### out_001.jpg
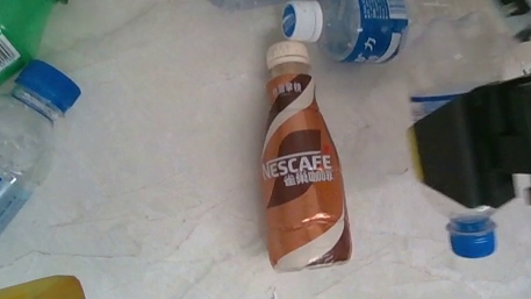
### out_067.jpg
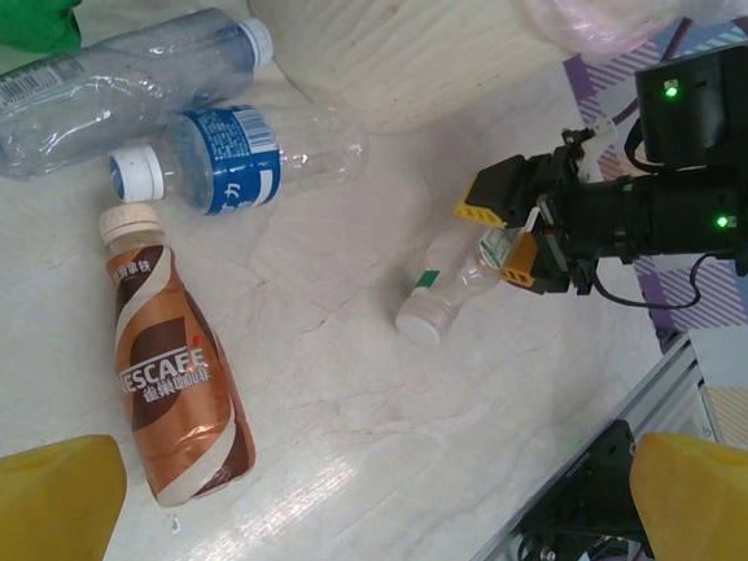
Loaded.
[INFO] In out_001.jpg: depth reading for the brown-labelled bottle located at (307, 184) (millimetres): 301
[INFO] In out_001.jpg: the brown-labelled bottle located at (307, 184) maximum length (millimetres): 162
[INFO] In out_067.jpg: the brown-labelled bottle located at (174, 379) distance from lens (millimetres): 260
